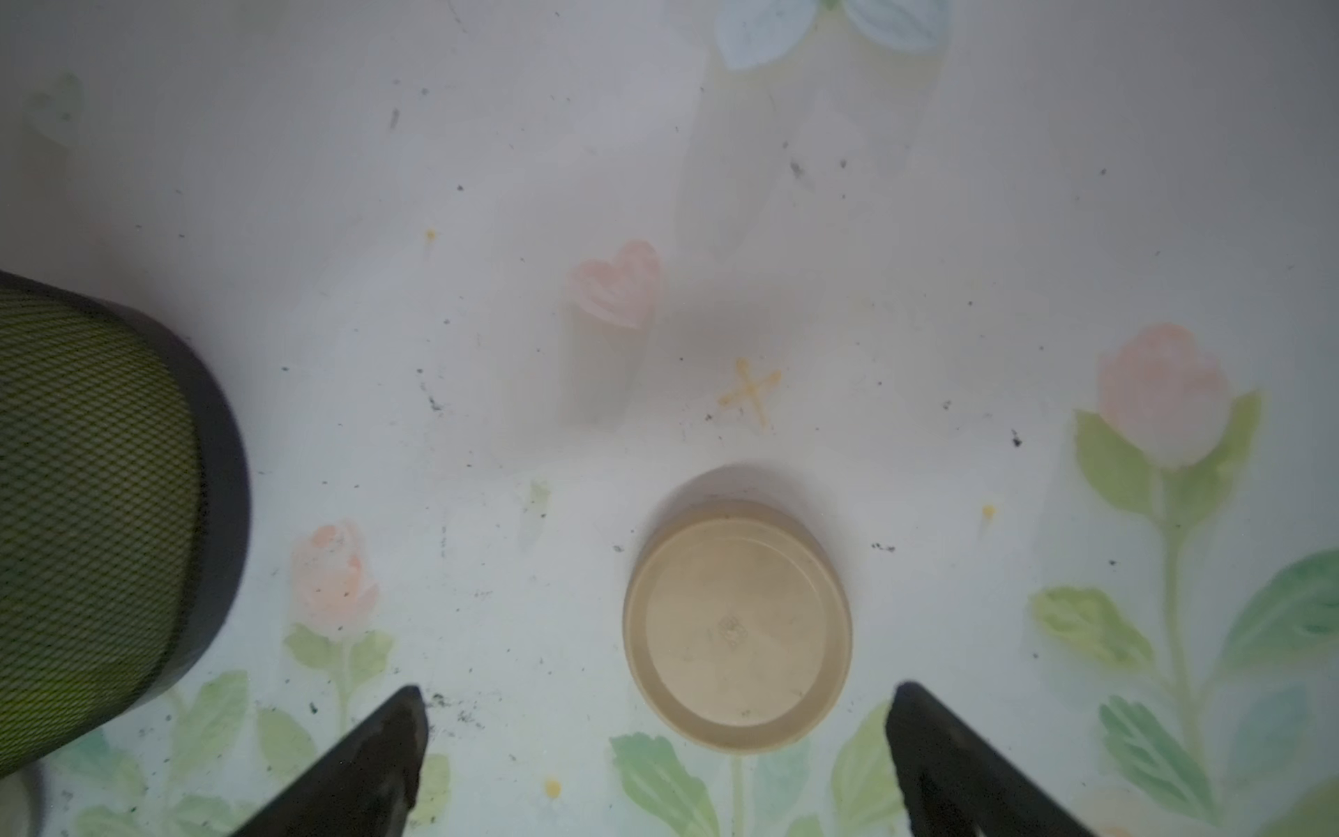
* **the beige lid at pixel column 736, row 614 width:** 0.082 meters.
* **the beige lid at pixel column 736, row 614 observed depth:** 0.177 meters.
